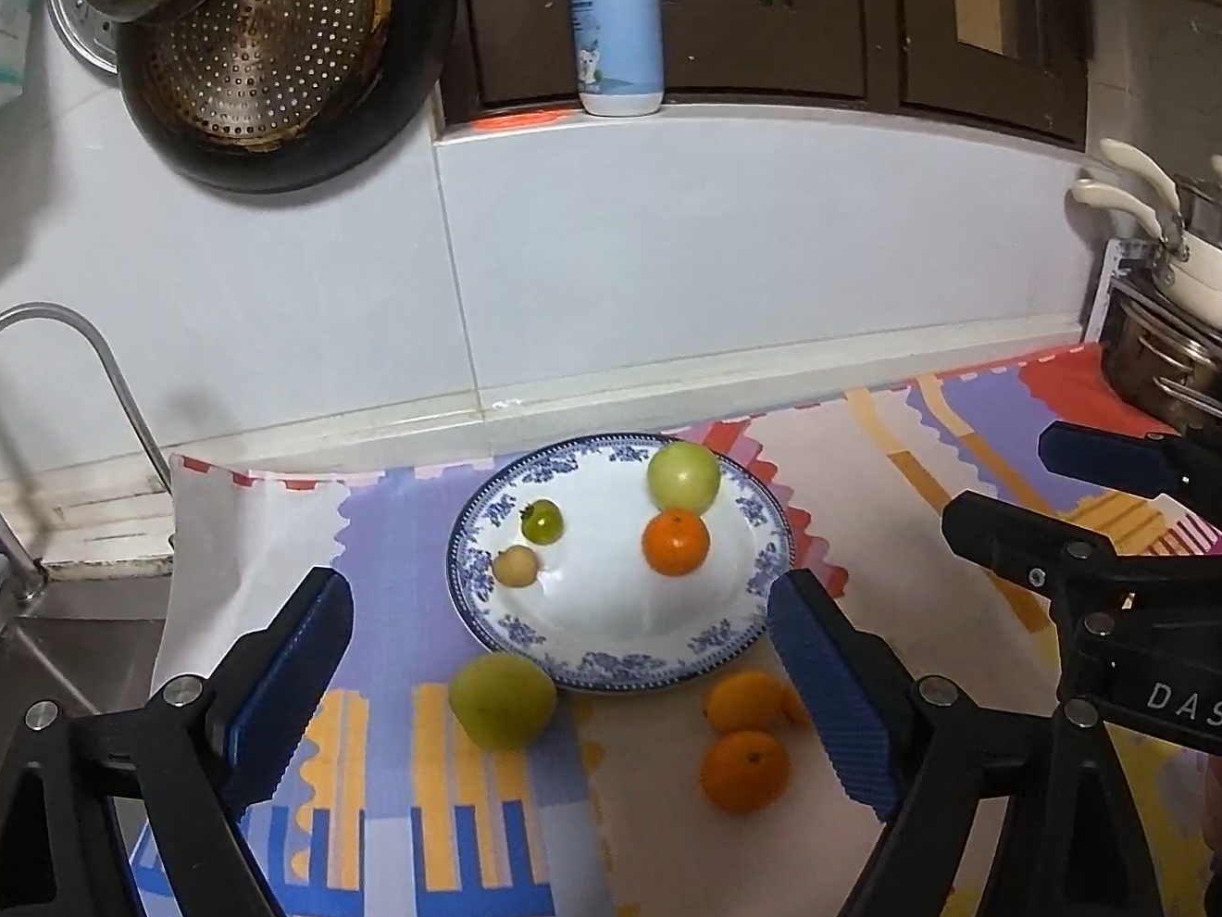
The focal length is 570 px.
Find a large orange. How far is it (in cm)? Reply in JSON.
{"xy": [677, 540], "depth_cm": 31.9}
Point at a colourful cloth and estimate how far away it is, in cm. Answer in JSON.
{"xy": [425, 861], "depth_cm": 19.8}
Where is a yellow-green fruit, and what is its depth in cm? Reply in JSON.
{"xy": [502, 698], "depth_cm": 23.4}
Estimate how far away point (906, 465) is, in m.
0.389
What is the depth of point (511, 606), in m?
0.319
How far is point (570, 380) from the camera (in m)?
0.432
